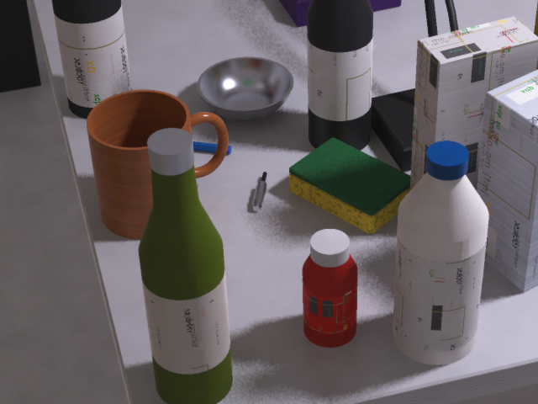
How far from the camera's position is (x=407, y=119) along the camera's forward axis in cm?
118.3

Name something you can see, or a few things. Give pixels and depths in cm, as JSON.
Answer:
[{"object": "sponge", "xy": [350, 184], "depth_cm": 110.7}, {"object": "bowl", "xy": [245, 87], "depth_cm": 127.1}]

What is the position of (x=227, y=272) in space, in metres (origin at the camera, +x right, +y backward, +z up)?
(-0.036, -1.064, -0.060)

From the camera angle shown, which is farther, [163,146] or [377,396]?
[377,396]

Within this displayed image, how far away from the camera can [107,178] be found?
1.069 meters

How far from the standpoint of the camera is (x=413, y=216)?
90.2cm

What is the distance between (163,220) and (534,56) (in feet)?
1.177

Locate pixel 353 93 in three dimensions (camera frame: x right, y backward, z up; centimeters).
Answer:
(7.8, -114.4, 10.0)

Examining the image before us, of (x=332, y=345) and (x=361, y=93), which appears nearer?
(x=332, y=345)

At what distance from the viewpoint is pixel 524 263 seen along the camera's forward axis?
1.016m

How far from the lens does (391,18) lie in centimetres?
137.8

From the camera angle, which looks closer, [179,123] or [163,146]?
[163,146]

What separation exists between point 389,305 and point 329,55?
23.9cm

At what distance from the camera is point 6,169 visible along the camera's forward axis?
2337mm

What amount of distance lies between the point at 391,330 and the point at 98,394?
0.976 metres

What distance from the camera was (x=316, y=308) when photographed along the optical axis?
38.12 inches

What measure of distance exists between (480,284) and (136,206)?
0.310 m

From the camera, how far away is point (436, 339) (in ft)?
3.135
